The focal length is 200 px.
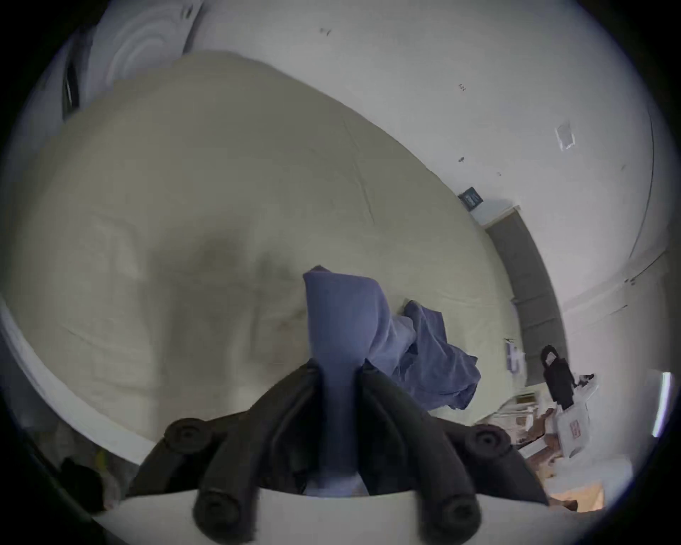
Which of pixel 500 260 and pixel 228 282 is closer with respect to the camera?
pixel 228 282

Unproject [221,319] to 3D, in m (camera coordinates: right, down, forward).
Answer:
(-0.124, 0.048, 0.182)

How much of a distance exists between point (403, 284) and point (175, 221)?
37.2 cm

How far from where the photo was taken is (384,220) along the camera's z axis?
41.3 centimetres

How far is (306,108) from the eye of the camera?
1.528ft

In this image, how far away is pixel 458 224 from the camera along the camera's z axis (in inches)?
31.00

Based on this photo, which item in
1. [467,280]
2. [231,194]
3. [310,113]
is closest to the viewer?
[231,194]

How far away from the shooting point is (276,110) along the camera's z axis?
0.37 meters

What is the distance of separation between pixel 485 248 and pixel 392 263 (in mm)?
953

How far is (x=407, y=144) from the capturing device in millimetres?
901

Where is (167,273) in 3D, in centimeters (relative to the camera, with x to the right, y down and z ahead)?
(-18.4, 0.0, 16.1)

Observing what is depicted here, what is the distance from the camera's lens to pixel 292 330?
221 mm

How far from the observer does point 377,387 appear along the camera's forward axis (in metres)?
0.07

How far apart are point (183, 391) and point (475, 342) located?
0.66m

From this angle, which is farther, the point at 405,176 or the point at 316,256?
the point at 405,176

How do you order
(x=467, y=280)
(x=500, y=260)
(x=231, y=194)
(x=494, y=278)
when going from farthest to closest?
(x=500, y=260) > (x=494, y=278) > (x=467, y=280) > (x=231, y=194)

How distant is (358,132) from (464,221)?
69.0 cm

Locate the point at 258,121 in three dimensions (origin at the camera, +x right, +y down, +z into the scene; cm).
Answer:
(-17.4, -32.0, 32.0)

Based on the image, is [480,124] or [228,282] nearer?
[228,282]

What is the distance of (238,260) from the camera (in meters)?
0.21

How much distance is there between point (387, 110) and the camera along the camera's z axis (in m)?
0.75

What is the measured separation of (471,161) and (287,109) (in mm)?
1065

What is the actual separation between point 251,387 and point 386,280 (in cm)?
26.1
